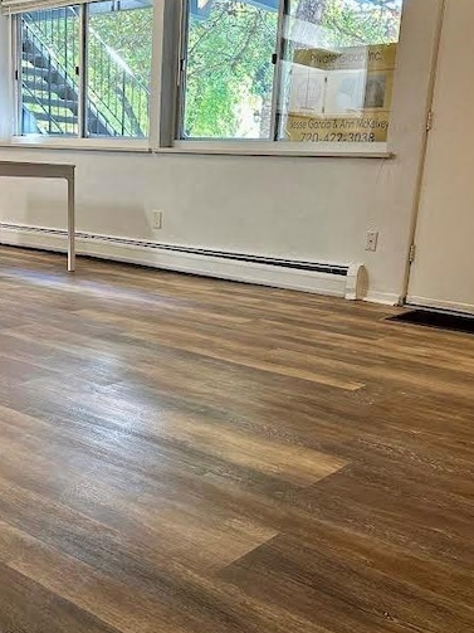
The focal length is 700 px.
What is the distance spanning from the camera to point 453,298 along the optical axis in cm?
412

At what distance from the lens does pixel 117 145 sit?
5.53 m

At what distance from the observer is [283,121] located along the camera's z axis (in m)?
4.73

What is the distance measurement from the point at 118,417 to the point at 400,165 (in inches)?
108

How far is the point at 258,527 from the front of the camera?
1473mm

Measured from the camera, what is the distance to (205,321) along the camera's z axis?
356 cm

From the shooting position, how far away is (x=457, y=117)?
157 inches

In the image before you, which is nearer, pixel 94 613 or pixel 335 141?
pixel 94 613

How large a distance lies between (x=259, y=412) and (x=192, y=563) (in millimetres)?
951

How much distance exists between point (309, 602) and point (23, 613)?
50 cm

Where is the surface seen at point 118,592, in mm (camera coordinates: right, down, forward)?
(-208, 487, 1191)

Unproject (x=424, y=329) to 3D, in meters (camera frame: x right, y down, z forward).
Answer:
(0.96, 0.07, 3.69)

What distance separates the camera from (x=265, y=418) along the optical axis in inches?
85.7

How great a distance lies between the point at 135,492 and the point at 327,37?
369 centimetres

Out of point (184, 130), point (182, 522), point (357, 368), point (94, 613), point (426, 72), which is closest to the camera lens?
point (94, 613)

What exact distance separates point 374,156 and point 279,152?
2.21 feet

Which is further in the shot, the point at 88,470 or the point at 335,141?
the point at 335,141

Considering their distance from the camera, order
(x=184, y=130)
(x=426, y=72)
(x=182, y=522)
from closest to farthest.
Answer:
(x=182, y=522)
(x=426, y=72)
(x=184, y=130)

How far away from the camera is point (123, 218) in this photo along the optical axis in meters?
5.54

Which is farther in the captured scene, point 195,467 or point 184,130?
point 184,130

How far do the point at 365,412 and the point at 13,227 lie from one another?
4818mm

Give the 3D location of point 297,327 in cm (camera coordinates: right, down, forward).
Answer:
(30, 6, 356)

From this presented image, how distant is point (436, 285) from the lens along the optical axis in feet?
13.7
